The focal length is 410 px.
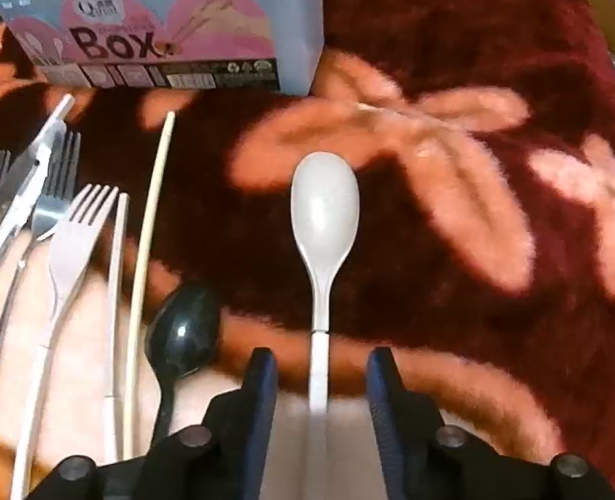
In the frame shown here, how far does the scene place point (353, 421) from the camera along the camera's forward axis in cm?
13.7

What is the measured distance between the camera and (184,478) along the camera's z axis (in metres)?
0.065

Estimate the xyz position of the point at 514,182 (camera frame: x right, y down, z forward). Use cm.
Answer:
(9.5, -3.1, 16.9)

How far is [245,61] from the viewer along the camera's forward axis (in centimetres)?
18.3

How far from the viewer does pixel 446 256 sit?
158mm

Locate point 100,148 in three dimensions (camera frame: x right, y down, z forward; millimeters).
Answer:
(-107, -52, 188)

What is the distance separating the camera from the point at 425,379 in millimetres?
141

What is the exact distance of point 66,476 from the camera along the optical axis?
2.46 inches

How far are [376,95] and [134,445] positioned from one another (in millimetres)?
207

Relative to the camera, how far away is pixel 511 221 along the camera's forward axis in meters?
0.162

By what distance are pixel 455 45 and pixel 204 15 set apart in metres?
0.145

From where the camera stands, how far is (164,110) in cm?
19.6

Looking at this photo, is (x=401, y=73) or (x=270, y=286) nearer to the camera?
(x=270, y=286)

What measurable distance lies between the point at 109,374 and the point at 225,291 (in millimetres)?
59

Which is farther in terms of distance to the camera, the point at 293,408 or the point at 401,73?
the point at 401,73

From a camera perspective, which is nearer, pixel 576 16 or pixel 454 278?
pixel 454 278

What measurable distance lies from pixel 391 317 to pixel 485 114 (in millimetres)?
130
